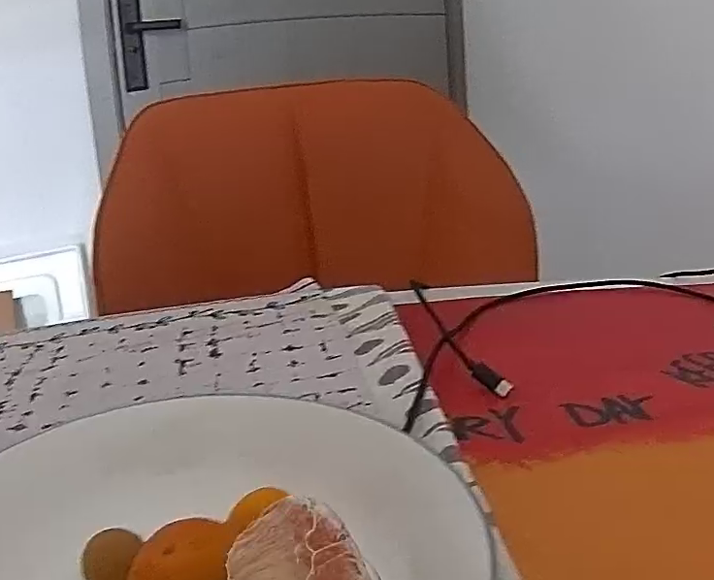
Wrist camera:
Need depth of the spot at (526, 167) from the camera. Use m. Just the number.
1.458

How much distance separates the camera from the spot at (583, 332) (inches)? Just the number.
18.4

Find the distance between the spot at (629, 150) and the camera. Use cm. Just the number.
106.7

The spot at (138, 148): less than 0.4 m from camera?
no

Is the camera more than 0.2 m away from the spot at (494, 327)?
yes

